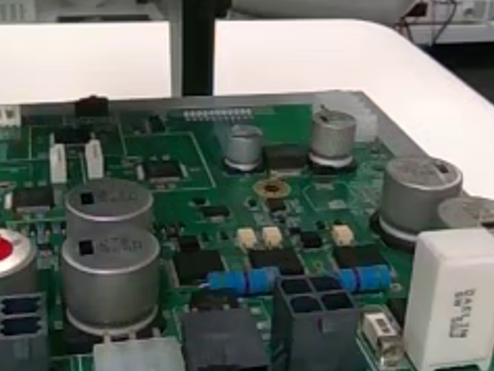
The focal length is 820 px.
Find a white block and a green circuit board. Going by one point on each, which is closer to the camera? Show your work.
White block: pixel (455, 301), depth ~ 14.0 cm
Green circuit board: pixel (209, 203), depth ~ 20.7 cm
Depths: 14.0 < 20.7
Answer: white block
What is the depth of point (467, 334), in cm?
14.3
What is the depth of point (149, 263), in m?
0.153
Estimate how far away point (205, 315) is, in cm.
14.2
